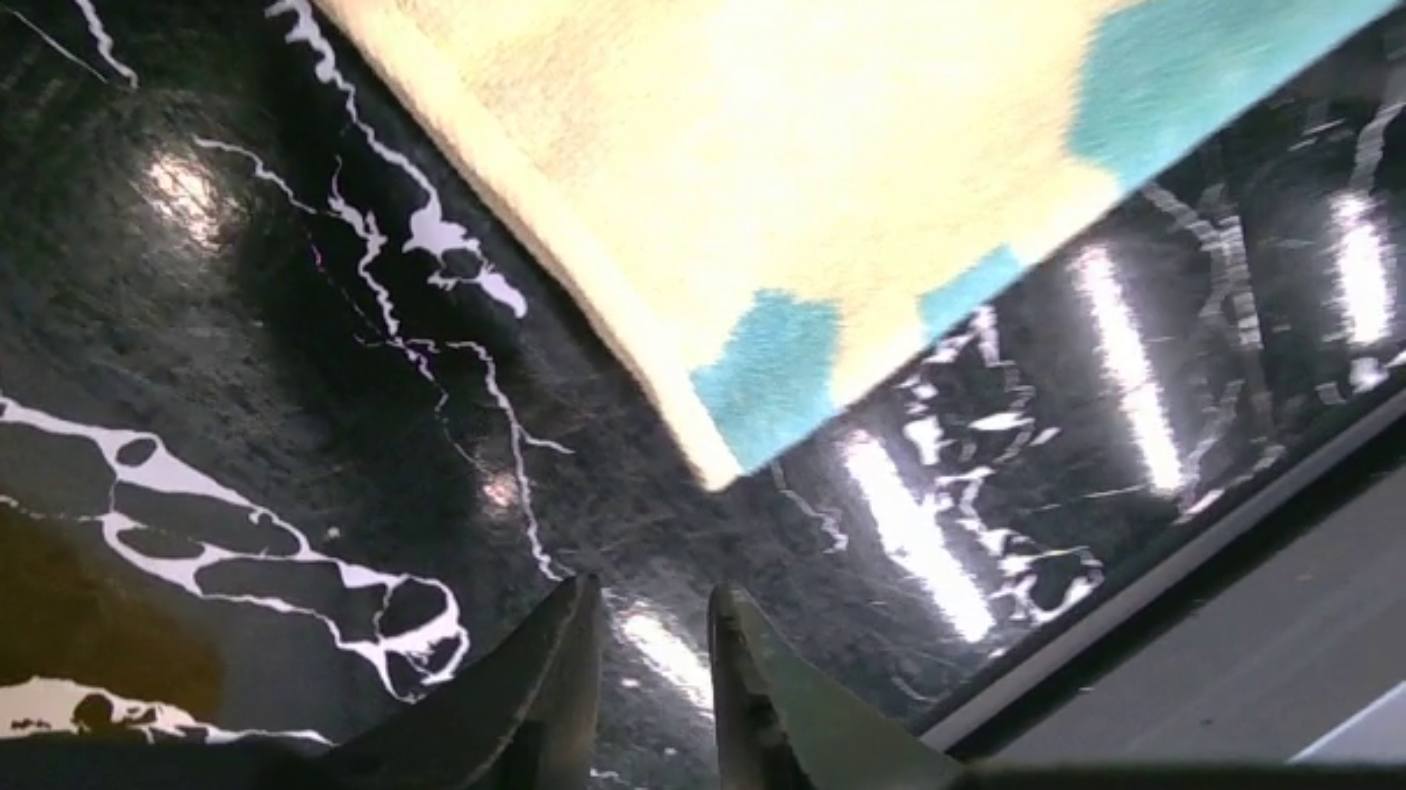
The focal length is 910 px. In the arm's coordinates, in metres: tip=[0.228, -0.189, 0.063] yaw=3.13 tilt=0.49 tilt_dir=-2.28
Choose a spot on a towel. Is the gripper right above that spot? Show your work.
Towel: at (784, 140)
Where the gripper would land: (580, 468)
Offset right in the picture ≈ 0.029 m
Offset up in the picture ≈ 0.068 m
Picture right, in the arm's axes = (cos(yaw), sin(yaw)) = (cos(3.13), sin(3.13)) = (-1.000, 0.012)
Picture up, in the arm's axes = (-sin(yaw), cos(yaw)) = (-0.012, -1.000)
Move = offset right × picture right + offset up × picture up = 0.029 × (-1.000, 0.012) + 0.068 × (-0.012, -1.000) = (-0.030, -0.068) m
Target = tip + move = (0.228, -0.189) + (-0.030, -0.068) = (0.198, -0.257) m
Length of the move = √((-0.030)² + (-0.068)²) = 0.074 m
Lined up (within 0.02 m)? 0.074 ≥ 0.02, so no
